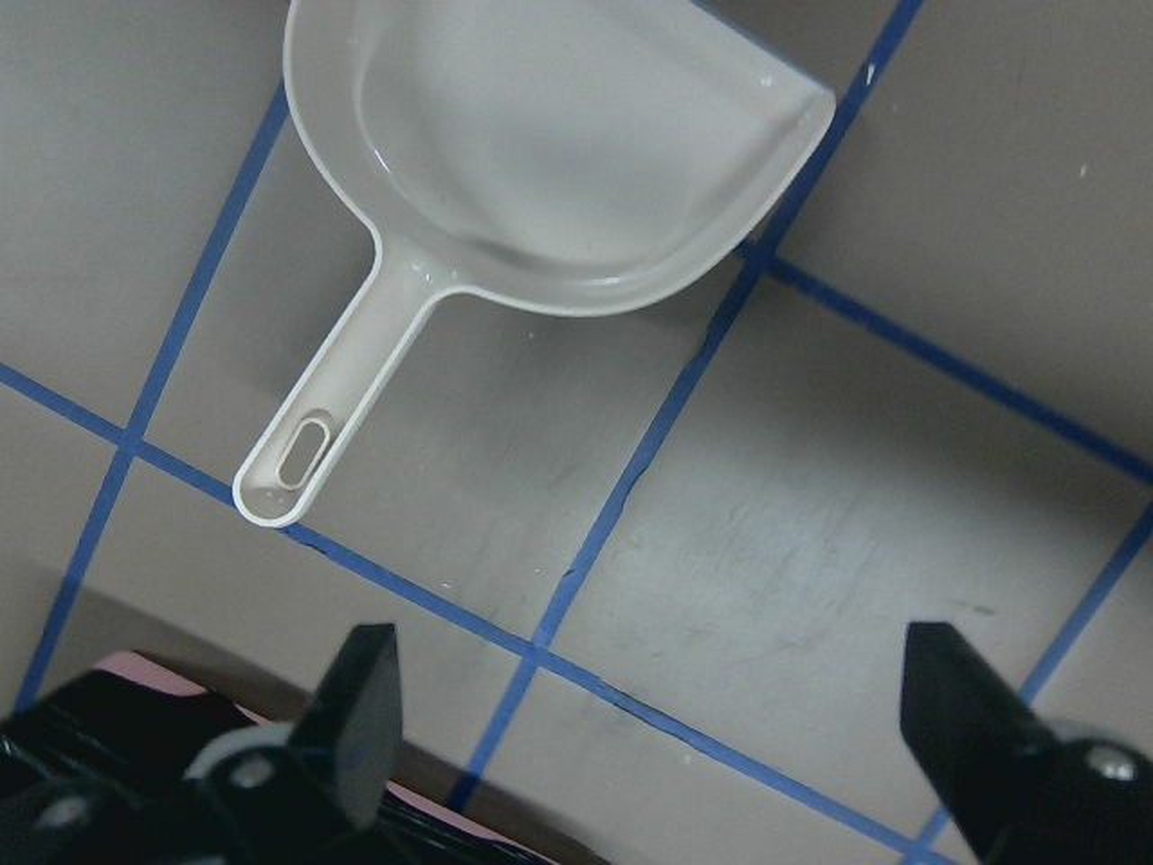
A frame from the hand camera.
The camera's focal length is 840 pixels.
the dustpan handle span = 5 inches
